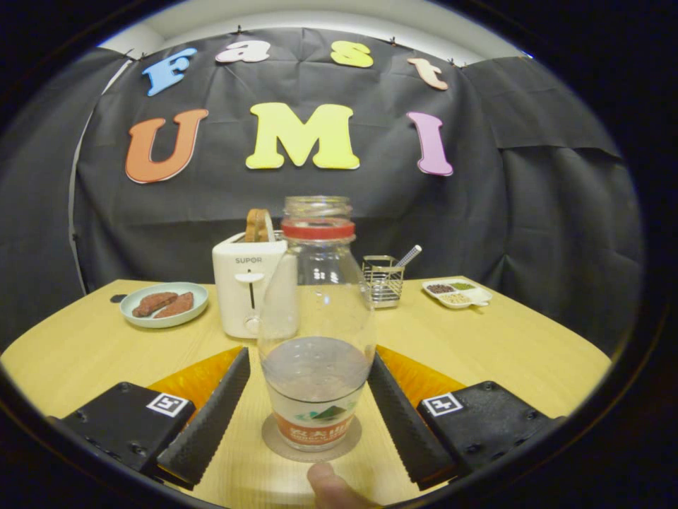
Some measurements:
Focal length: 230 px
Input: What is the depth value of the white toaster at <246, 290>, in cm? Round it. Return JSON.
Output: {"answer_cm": 30}
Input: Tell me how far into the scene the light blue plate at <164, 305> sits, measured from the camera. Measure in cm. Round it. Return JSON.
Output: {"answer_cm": 38}
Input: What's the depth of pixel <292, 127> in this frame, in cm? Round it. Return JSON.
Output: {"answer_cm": 61}
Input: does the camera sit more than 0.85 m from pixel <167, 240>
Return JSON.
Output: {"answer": false}
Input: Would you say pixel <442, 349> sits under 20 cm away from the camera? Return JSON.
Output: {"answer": false}
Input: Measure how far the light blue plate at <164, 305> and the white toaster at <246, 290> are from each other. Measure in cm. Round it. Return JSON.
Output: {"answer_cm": 27}
